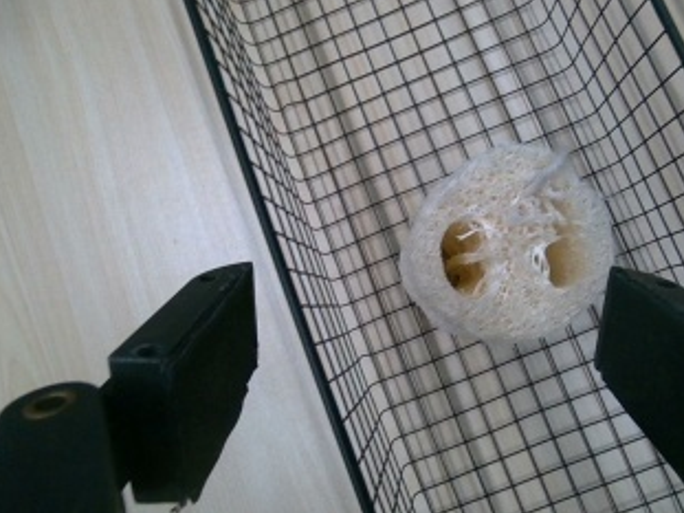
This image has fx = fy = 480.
Q1. Which one is less deep in the scene, the loofah at (x=509, y=256) or point (x=599, y=51)? Reply in plain English.
A1. Going with the loofah at (x=509, y=256).

Q2. delta depth point (x=520, y=357) vs point (x=181, y=359)? Roughly is fine. Reply in plain English.
A2. Looks like 0.15 m.

Q3. Is point (x=372, y=186) less than 0.6 m away from where the picture was taken?
A3. Yep.

